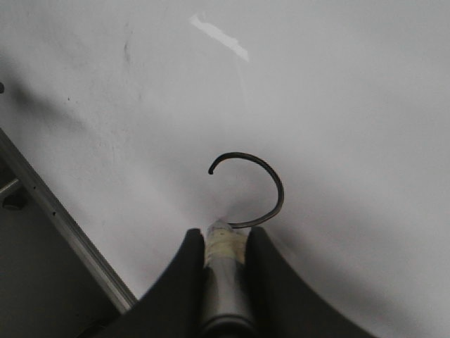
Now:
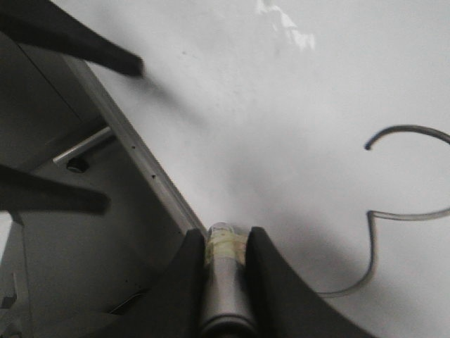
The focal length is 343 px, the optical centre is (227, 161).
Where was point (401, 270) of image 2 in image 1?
hidden
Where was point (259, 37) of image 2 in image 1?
[125, 85]
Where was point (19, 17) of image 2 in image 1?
out of view
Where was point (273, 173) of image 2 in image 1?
[150, 201]
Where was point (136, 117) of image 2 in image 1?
[34, 159]
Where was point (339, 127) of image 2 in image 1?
[191, 158]
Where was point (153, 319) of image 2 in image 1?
on the gripper
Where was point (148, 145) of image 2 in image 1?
[47, 184]
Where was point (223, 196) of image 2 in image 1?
[114, 225]
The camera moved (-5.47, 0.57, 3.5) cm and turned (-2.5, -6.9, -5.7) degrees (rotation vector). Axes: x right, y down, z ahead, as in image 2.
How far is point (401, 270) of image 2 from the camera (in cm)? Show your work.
In image 1: hidden, so can't triangulate
Depth ≈ 17.0 cm
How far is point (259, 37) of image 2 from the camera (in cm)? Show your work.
In image 1: (125, 85)
Lens distortion: small
With the camera's turn undone = (125, 85) rotated by (2.5, 6.9, 5.7) degrees = (176, 64)
Disparity in x = 176 − 259 = -83 px
Pixels from centre = 176 − 227 = -51 px
Depth = (focal length × move right − pixels from centre × move ahead) / disparity = (343 × (-5.47) − (-51) × 3.5) / (-83) = (-1876.21 − (-178.5)) / (-83) = -1697.71 / (-83) = 20.5 cm
